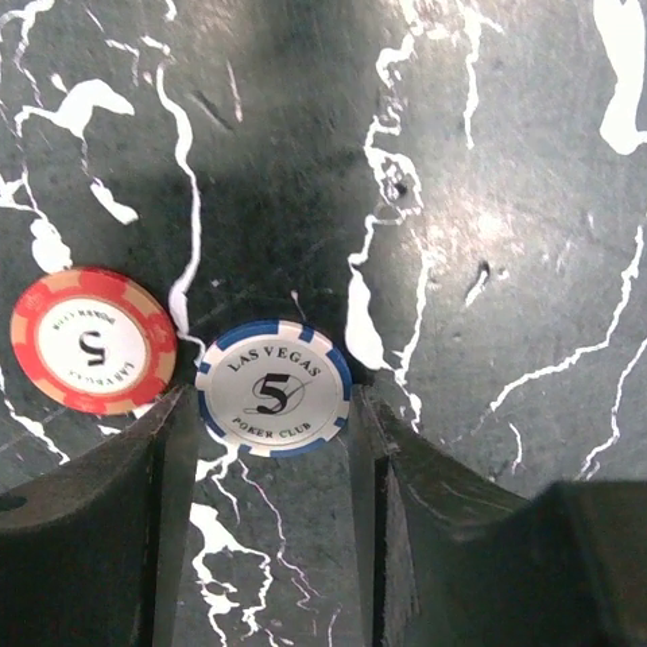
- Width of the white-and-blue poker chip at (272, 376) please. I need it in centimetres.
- 3.8 cm
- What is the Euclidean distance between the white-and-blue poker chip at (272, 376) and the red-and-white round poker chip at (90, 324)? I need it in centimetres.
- 4.5 cm
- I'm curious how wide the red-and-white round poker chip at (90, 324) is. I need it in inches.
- 1.6 in
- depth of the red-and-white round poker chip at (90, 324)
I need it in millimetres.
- 139 mm
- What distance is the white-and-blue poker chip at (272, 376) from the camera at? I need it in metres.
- 0.144 m
